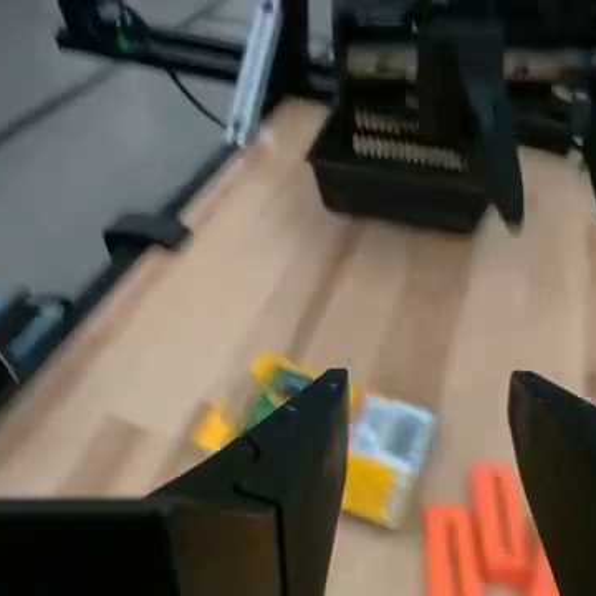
Query: Fingertips to the orange eraser located at (457, 553), what's the distance in cm?
Result: Measured at the fingertips, my distance to the orange eraser located at (457, 553) is 18.1 cm.
